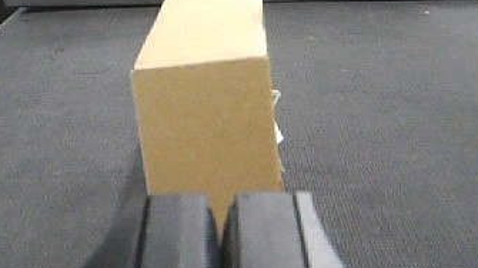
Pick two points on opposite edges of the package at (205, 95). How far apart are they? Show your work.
Physical span ≈ 5.3 cm
Opposite edges: (134, 104), (273, 88)
Span in the image = sqrt((273 - 134)^2 + (104 - 88)^2) = 140 px
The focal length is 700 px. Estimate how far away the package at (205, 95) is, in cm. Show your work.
Distance = focal length * physical span / span in the image = 700 * 5.3 / 140 = 26.5 cm
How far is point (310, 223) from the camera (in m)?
0.103
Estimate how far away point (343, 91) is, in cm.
63.9
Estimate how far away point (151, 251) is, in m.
0.094
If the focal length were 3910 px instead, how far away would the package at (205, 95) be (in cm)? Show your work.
Distance = focal length * physical span / span in the image = 3910 * 5.3 / 140 = 148.0 cm
